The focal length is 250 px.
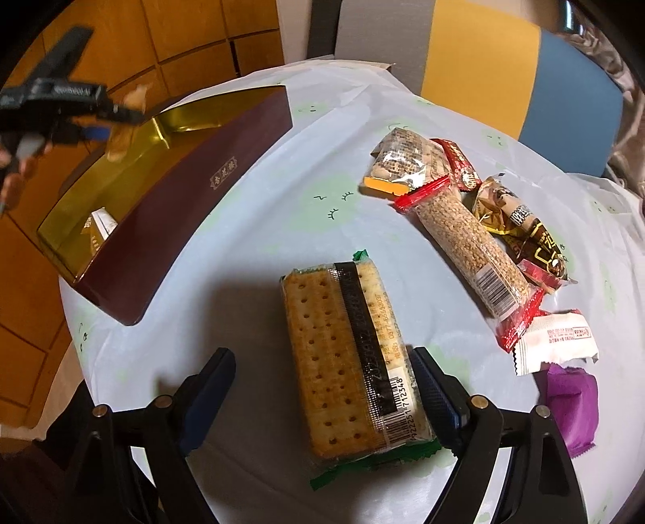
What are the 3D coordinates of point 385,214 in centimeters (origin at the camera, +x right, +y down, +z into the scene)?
(4.5, -4.7, 16.5)

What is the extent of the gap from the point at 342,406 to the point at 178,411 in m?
0.061

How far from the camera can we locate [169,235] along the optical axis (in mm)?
144

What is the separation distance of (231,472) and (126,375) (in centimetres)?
9.3

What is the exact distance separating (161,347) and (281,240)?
0.338 ft

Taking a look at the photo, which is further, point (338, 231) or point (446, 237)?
point (338, 231)

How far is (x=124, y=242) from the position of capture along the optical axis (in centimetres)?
10.9

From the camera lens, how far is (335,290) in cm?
11.5

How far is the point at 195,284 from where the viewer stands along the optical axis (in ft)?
0.478

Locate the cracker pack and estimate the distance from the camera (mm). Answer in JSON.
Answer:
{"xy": [347, 355], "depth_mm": 100}

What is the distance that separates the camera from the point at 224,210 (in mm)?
179

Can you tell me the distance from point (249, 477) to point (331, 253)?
0.437 ft

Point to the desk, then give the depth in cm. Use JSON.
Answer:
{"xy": [250, 226], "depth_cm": 16.7}

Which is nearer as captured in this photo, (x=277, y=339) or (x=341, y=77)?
(x=277, y=339)

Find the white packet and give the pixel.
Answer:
(556, 343)

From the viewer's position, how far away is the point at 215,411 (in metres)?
0.083

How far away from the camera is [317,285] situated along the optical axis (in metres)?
0.117

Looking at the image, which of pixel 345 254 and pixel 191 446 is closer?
pixel 191 446

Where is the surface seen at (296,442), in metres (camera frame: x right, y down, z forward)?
(-0.011, 0.075, 0.097)

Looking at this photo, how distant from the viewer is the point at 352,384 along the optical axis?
0.307ft
